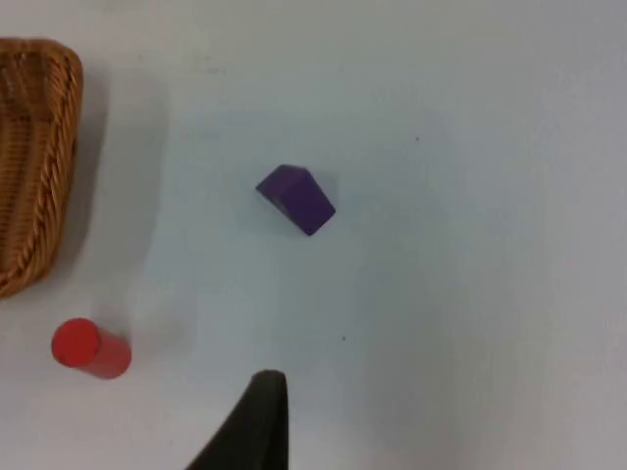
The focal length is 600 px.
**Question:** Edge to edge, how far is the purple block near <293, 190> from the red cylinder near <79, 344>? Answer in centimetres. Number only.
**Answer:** 14

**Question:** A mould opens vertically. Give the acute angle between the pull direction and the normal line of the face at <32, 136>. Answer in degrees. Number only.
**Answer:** 1

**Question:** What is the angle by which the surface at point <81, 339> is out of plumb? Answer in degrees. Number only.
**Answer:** 89

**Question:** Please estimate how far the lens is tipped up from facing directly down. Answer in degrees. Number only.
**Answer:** 24

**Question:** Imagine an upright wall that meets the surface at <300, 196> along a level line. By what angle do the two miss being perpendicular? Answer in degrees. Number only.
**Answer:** 56

